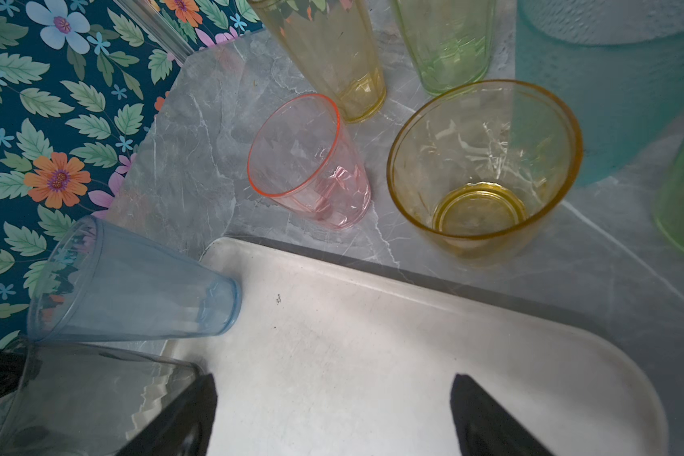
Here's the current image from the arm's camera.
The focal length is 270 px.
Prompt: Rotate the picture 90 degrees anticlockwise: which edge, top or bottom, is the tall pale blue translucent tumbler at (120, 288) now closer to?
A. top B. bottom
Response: B

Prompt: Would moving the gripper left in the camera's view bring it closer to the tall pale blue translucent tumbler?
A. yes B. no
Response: A

